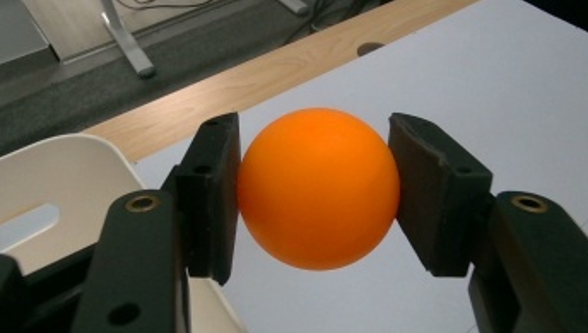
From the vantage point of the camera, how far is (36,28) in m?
1.476

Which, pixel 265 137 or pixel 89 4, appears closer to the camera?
pixel 265 137

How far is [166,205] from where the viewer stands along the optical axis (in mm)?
76

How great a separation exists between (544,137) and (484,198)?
394mm

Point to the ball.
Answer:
(318, 186)

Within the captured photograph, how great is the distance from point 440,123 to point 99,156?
34.3 cm

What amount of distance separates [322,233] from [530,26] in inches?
23.14

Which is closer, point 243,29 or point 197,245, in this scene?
point 197,245

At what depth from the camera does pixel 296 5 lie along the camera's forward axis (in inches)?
72.13

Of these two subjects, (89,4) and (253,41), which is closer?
(253,41)

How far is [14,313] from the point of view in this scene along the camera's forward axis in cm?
6.0

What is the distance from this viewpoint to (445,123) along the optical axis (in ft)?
1.351

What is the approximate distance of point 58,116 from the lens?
1365 millimetres

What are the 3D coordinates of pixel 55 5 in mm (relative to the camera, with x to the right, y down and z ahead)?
(-1209, -815, 1861)

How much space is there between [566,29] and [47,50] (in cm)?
174.8

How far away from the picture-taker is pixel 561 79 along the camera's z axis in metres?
0.463

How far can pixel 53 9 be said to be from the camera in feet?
6.029

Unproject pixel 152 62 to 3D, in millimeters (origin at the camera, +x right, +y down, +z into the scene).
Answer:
(-601, -444, 1573)
